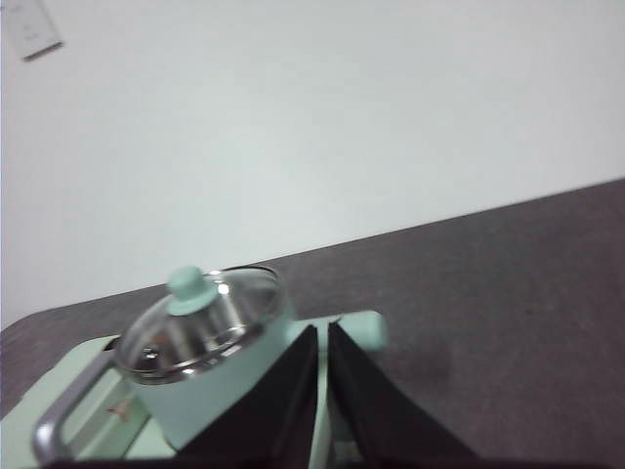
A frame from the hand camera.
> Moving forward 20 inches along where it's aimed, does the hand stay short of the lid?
No
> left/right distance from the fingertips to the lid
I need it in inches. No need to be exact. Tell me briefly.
4 inches to the left, approximately.
